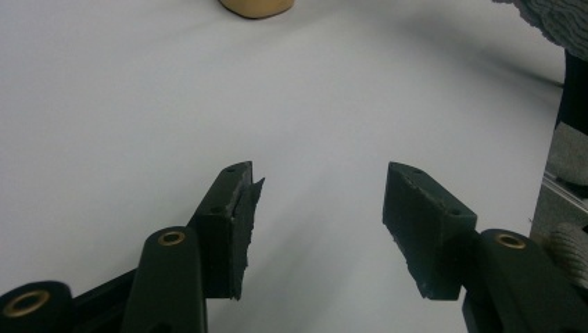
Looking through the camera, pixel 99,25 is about 23.1 centimeters away.
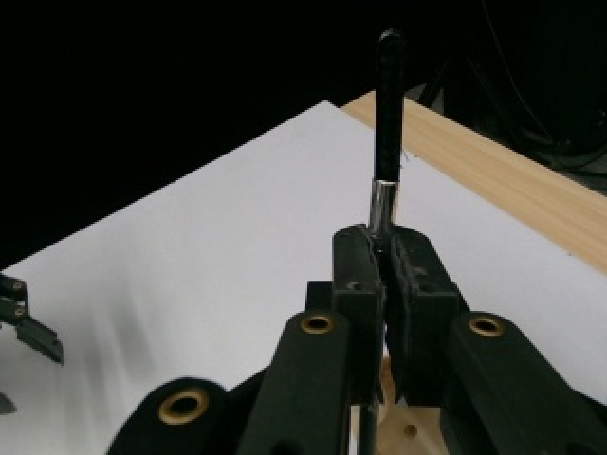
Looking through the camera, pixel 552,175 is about 42.8 centimeters away.
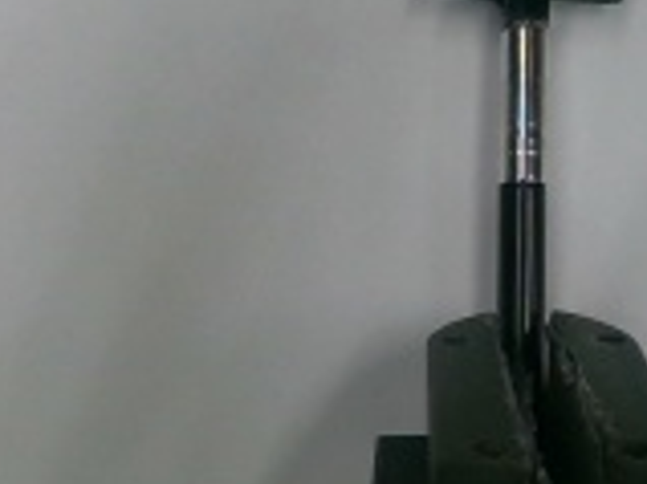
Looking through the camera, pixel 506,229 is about 10.9 centimeters away.
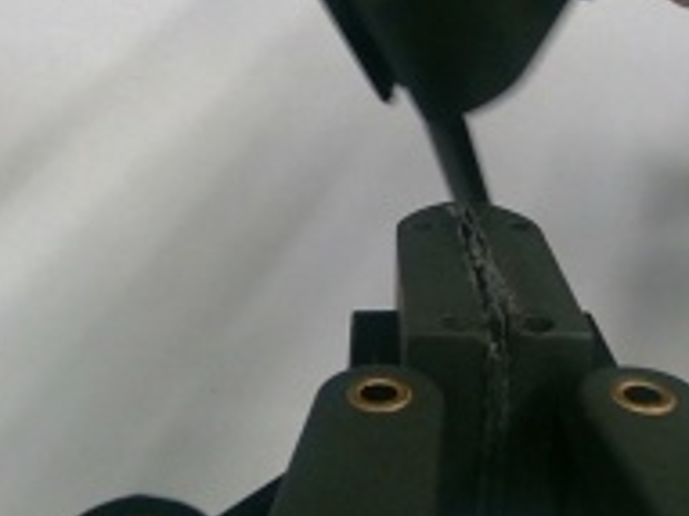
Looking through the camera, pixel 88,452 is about 20.4 centimeters away.
